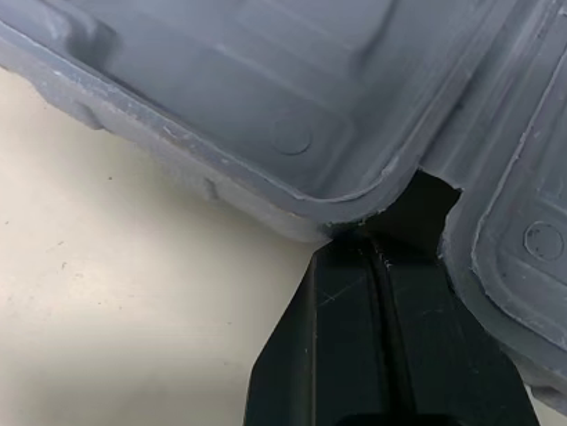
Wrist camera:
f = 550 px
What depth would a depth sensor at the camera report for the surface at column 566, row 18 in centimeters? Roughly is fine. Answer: 10 cm
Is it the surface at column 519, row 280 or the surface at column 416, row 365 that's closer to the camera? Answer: The surface at column 416, row 365
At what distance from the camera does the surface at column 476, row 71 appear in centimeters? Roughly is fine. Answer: 9 cm
